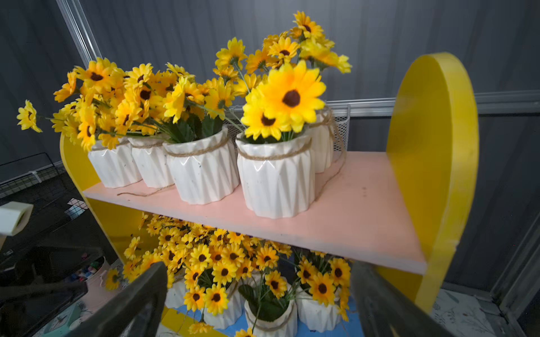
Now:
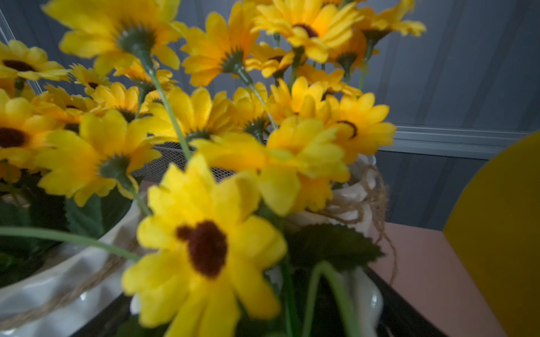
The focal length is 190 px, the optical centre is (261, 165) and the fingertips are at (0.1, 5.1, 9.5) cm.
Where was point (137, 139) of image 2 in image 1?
[228, 94]
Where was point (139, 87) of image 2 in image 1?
[223, 79]
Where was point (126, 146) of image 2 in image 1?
[225, 96]
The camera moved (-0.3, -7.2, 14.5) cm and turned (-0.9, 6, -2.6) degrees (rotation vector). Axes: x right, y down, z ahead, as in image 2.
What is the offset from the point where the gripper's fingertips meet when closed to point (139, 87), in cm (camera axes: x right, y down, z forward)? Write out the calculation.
In image 1: (223, 79)
Lens distortion: small
Without the rotation = (223, 79) rotated by (0.9, -6, 2.6) degrees = (206, 71)
Disparity in x = 206 - 139 = 67 px
Pixels from centre = 206 - 261 = -55 px
Depth = (focal length * move right - pixels from centre * move ahead) / disparity = (190 * (-0.3) - (-55) * 14.5) / 67 = (-57 - (-797.5)) / 67 = 740.5 / 67 = 11.1 cm
Right of the camera: about -7.2 cm
Down from the camera: about -4.2 cm
Offset = (right, down, depth) - fingertips = (-7.2, -4.2, 11.1) - (0.1, 5.1, 9.5) = (-7.3, -9.3, 1.6) cm
If I closed now, would that point be between the fingertips? no
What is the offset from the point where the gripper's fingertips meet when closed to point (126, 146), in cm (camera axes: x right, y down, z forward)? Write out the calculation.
In image 1: (225, 96)
Lens distortion: small
Without the rotation = (225, 96) rotated by (0.9, -6, 2.6) degrees = (207, 89)
Disparity in x = 207 - 126 = 81 px
Pixels from centre = 207 - 261 = -54 px
Depth = (focal length * move right - pixels from centre * move ahead) / disparity = (190 * (-0.3) - (-54) * 14.5) / 81 = (-57 - (-783)) / 81 = 726 / 81 = 9.0 cm
Right of the camera = (x - centre x) * depth / focal length = (126 - 261) * 9.0 / 190 = -6.4 cm
Down from the camera = (y - centre y) * depth / focal length = (146 - 165) * 9.0 / 190 = -0.9 cm
Offset = (right, down, depth) - fingertips = (-6.4, -0.9, 9.0) - (0.1, 5.1, 9.5) = (-6.5, -6.0, -0.5) cm
If I closed now, would that point be between the fingertips? no
